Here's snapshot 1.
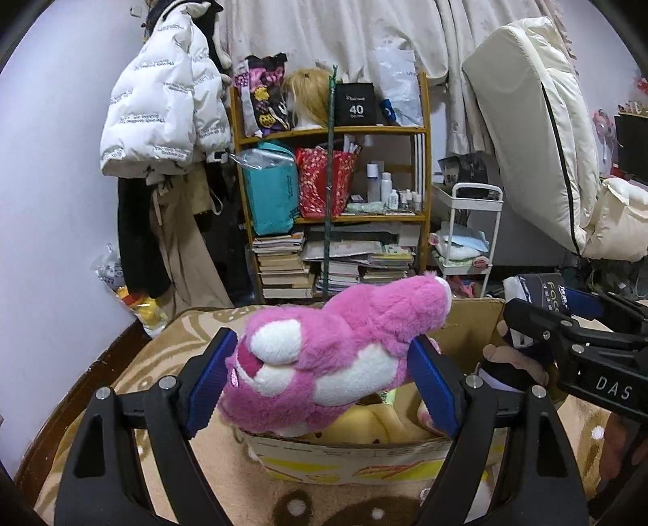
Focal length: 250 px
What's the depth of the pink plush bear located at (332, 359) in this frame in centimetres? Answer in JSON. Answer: {"answer_cm": 9.0}
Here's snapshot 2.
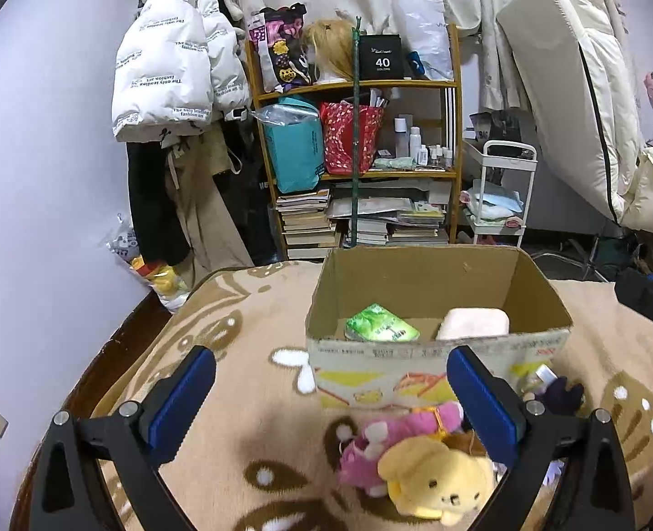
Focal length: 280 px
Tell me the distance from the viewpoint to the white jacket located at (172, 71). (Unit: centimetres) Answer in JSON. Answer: {"answer_cm": 50.5}
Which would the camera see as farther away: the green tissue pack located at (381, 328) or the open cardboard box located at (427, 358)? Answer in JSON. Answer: {"answer": "green tissue pack"}
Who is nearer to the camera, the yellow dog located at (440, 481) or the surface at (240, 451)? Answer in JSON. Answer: {"answer": "yellow dog located at (440, 481)"}
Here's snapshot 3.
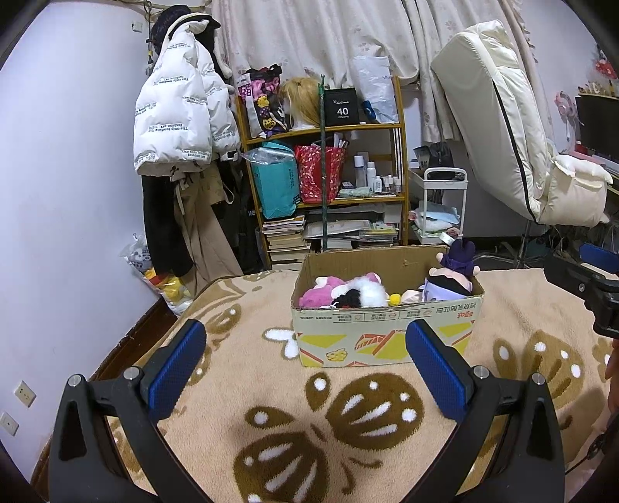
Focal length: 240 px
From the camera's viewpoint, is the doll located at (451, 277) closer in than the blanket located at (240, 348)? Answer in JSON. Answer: {"answer": true}
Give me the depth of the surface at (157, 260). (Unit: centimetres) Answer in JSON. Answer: {"answer_cm": 90.6}
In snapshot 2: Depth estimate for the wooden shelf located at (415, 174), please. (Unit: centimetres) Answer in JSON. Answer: {"answer_cm": 90.1}
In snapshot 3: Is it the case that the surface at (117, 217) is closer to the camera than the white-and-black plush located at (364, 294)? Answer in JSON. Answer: {"answer": false}
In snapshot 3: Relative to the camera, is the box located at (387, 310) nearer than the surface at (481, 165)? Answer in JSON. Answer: {"answer": true}
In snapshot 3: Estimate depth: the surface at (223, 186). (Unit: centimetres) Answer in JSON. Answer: {"answer_cm": 106.4}
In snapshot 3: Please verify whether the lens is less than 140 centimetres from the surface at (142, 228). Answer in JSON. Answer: {"answer": true}
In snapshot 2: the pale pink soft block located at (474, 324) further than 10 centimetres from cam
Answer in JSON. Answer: {"answer": true}
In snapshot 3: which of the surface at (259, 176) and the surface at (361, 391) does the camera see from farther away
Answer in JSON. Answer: {"answer": "surface at (259, 176)"}
